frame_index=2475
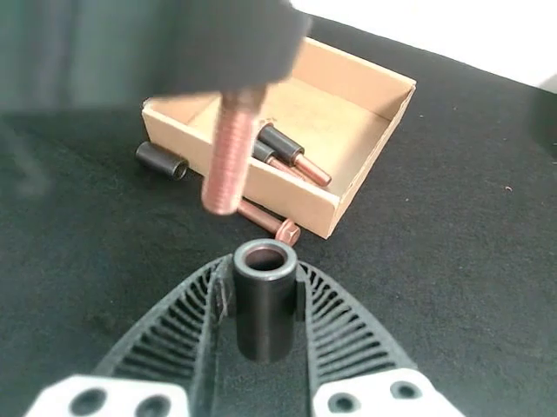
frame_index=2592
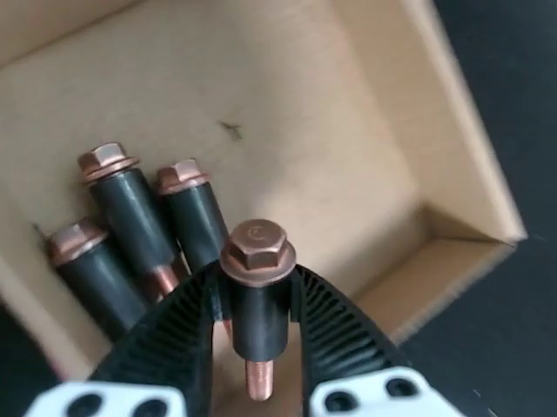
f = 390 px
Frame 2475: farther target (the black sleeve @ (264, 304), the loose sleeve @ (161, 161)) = loose sleeve
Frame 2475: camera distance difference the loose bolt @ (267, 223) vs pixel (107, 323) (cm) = 4.3
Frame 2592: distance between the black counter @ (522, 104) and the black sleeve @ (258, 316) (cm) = 18.1
